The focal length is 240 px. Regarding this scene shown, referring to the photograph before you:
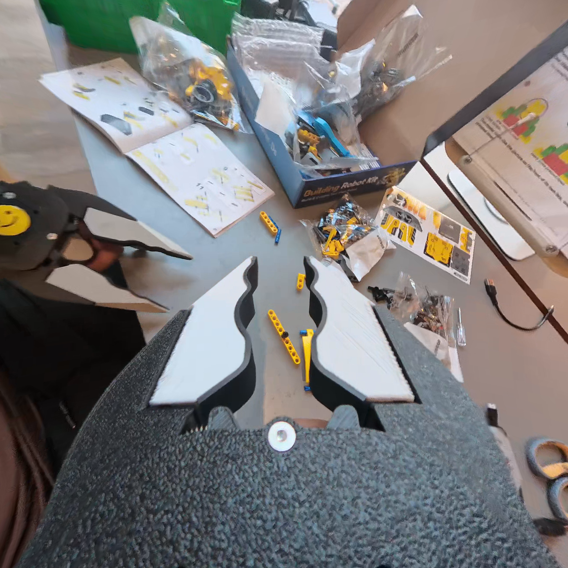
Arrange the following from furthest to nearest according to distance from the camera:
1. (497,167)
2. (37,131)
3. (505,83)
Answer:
(37,131), (497,167), (505,83)

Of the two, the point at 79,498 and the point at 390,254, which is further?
the point at 390,254

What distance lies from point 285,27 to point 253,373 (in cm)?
59.8

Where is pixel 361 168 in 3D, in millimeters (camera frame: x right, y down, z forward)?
(142, -210, 434)

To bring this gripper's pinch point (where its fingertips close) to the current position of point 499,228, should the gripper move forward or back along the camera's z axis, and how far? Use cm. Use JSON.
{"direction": "forward", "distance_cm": 32.2}

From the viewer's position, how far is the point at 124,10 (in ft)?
1.217

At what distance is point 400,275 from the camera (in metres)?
0.343

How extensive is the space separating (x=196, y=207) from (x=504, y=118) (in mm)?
506

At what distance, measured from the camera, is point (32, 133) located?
1087mm

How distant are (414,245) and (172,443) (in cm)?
44.5

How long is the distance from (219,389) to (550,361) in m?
0.546

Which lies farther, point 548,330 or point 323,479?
point 548,330

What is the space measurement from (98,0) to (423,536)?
63.5 centimetres

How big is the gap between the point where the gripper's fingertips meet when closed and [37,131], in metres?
1.627

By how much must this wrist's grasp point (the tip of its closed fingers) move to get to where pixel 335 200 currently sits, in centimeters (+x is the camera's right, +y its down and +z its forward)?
(8.7, -12.7, 25.0)

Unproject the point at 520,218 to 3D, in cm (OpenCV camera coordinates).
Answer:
(37.6, -10.5, 37.9)

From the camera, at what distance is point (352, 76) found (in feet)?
1.290

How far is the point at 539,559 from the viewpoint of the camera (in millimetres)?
40

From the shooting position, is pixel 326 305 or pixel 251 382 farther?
pixel 326 305

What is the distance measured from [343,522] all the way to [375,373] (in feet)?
0.121

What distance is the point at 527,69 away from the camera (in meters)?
0.314

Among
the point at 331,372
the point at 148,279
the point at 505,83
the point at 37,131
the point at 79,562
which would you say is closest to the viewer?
the point at 79,562

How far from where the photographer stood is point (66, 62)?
0.379m

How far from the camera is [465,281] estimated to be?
40.2 cm

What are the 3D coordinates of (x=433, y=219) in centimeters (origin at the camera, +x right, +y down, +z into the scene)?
(27.9, -12.0, 44.5)

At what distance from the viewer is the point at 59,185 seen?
3.351 ft

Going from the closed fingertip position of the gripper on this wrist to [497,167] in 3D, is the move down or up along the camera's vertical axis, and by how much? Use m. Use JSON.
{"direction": "up", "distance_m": 0.179}
